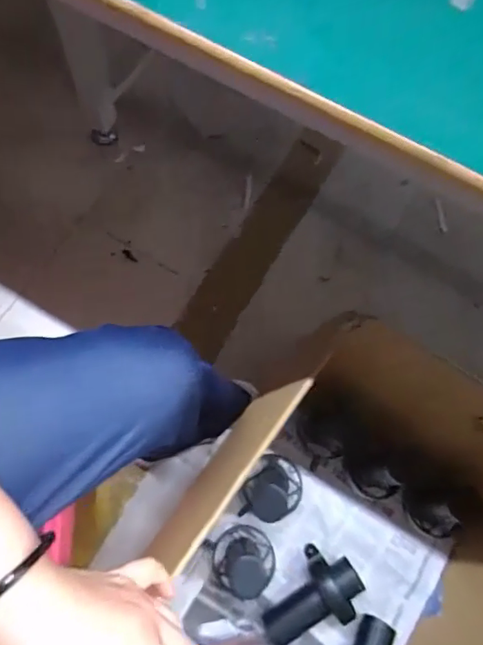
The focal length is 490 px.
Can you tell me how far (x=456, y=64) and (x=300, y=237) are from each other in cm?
88.5

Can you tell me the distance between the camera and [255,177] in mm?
1111

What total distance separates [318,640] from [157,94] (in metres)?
1.075

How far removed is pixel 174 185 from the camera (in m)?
1.100

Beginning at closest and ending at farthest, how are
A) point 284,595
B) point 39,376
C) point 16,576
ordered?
point 16,576, point 39,376, point 284,595

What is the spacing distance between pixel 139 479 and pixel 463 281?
800mm

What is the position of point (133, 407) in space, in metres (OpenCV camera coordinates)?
(-0.092, 0.070, 0.421)

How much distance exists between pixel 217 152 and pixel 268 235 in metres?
0.256

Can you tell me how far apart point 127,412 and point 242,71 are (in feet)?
0.921

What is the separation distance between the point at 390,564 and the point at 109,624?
72.5cm

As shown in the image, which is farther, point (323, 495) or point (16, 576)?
point (323, 495)

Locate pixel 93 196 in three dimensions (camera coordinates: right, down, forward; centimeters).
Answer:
(-34.1, -29.1, 109.7)

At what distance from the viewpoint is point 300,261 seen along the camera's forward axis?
1241mm

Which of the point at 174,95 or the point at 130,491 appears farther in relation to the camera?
the point at 174,95

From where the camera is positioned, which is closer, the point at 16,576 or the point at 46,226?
the point at 16,576

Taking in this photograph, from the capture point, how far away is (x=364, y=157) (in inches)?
45.86

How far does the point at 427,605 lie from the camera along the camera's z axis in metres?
0.871

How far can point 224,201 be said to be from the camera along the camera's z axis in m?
1.090

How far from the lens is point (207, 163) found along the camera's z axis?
3.670 feet

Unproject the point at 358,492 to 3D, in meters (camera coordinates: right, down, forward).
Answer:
(0.203, 0.292, 0.892)

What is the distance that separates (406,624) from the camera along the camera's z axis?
85.2cm

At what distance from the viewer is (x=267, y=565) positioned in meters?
0.820

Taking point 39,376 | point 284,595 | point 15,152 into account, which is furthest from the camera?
point 15,152
